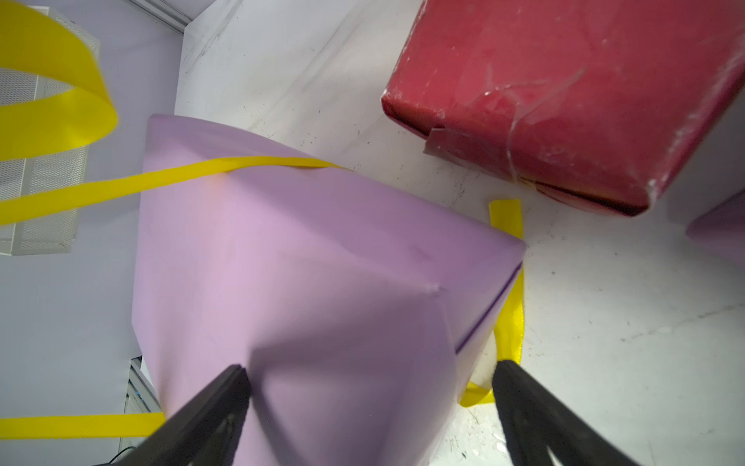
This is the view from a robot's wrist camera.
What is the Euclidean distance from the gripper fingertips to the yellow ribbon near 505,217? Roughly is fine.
Distance is 14 centimeters.
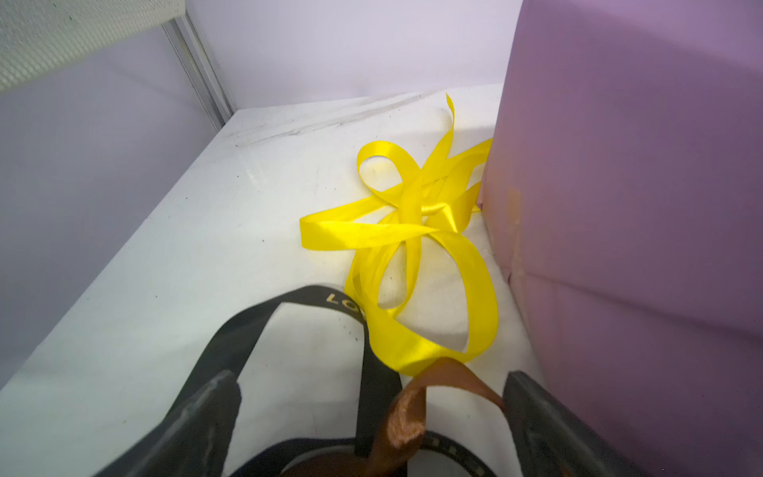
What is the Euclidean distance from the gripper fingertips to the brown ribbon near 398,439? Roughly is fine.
Distance is 4 centimeters.
